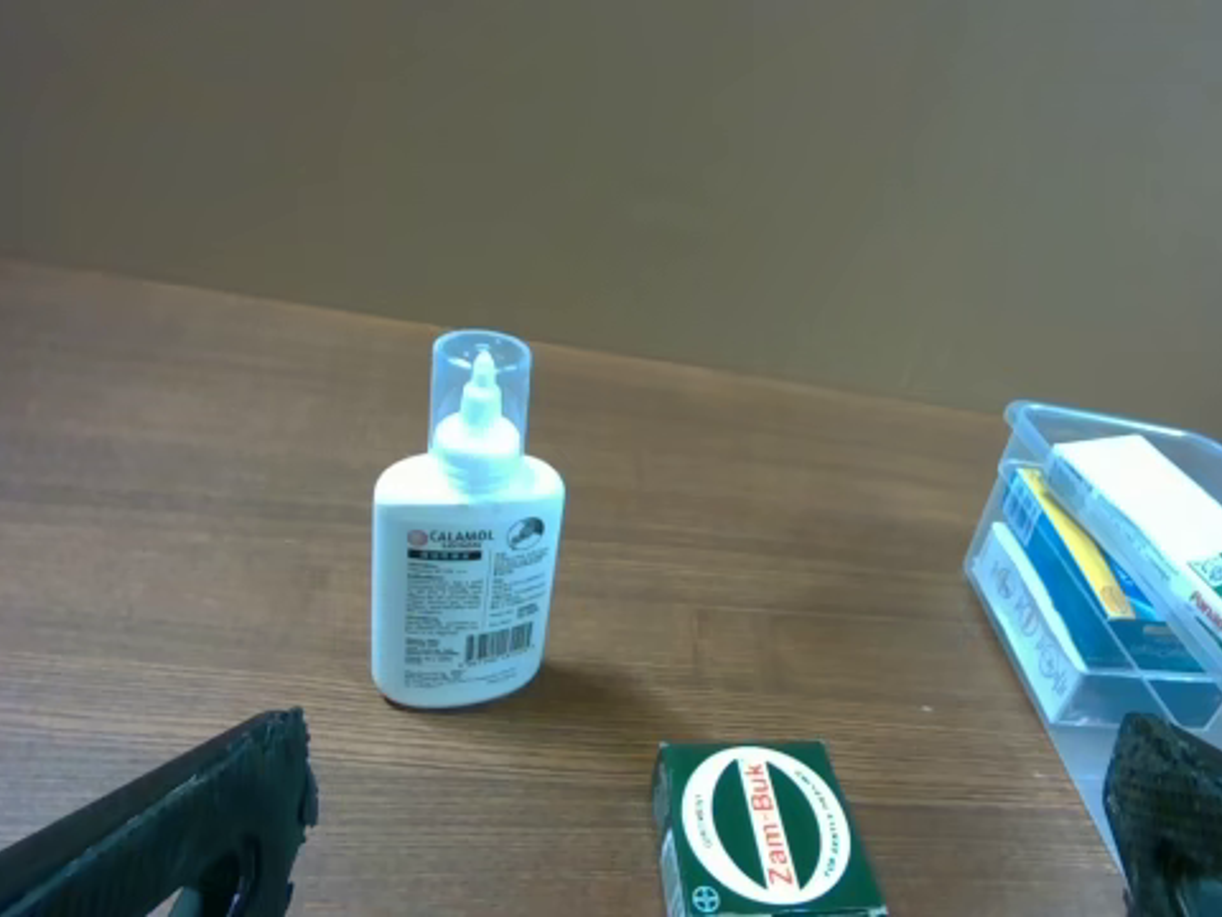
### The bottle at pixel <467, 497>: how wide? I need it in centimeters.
6.1 cm.

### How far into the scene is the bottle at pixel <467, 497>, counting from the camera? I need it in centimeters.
26.3 cm.

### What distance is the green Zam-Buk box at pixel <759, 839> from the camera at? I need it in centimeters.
26.0 cm.

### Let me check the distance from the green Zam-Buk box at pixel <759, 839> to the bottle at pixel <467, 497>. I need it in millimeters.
142 mm.

